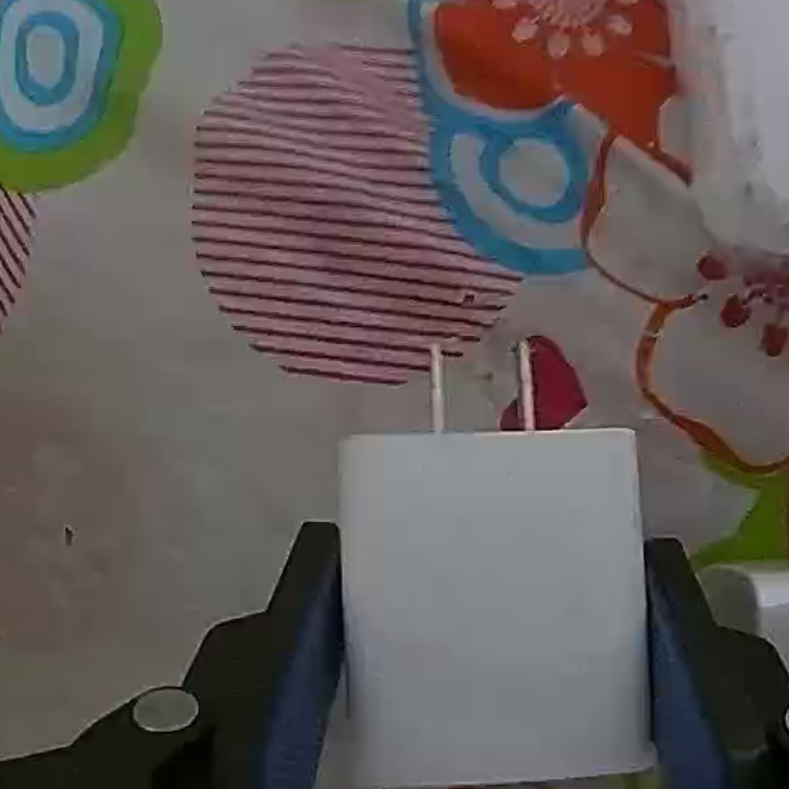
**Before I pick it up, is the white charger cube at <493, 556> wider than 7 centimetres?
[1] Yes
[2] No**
2

